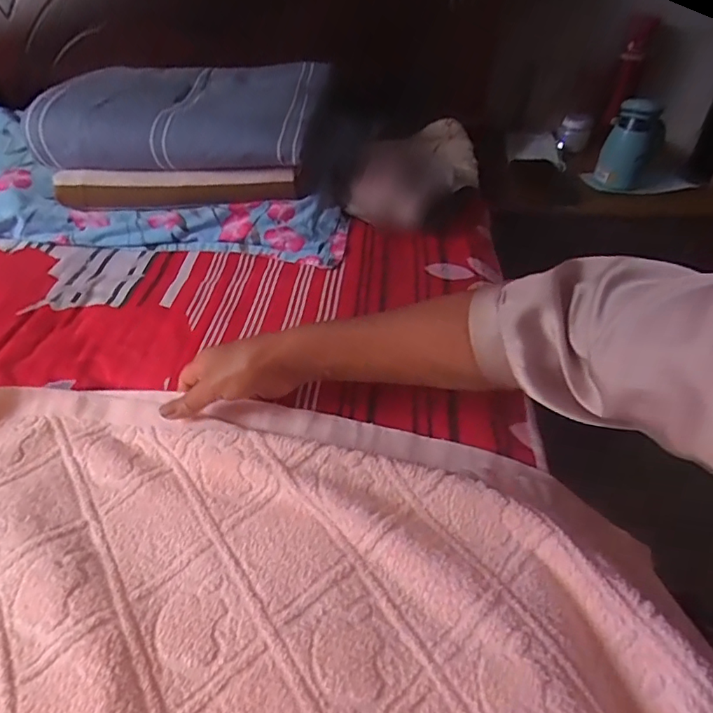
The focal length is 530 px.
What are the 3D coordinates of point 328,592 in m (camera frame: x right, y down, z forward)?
(-0.019, 0.165, 0.367)

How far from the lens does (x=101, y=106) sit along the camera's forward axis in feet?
2.305

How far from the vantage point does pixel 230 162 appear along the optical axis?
2.257 ft

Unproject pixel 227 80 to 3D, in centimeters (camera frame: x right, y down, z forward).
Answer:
(-20.3, -43.3, 82.6)

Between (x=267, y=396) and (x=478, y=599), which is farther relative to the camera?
(x=267, y=396)

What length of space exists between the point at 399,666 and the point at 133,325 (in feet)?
1.535

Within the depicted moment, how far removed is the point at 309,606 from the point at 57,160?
2.225 feet

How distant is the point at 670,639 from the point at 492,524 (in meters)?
0.135

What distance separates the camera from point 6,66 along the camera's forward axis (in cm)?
99.9

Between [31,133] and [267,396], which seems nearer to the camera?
[267,396]

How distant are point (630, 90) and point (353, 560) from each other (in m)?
1.687

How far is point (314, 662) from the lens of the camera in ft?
1.087

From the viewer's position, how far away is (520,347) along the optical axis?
0.371 m

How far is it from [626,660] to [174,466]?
0.373 metres

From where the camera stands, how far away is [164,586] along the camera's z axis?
0.375 meters

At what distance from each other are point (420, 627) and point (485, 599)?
0.161 feet

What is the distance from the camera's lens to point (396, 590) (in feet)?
1.223

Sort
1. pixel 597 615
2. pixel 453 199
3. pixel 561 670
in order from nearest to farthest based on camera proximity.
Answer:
pixel 561 670 → pixel 597 615 → pixel 453 199

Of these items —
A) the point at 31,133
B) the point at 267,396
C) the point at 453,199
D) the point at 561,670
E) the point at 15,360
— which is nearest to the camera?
the point at 561,670

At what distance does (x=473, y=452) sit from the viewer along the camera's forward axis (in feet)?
1.585

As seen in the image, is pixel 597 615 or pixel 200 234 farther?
pixel 200 234

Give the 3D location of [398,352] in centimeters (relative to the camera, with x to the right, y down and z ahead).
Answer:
(3.3, -0.3, 41.1)

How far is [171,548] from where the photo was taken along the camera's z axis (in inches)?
15.61
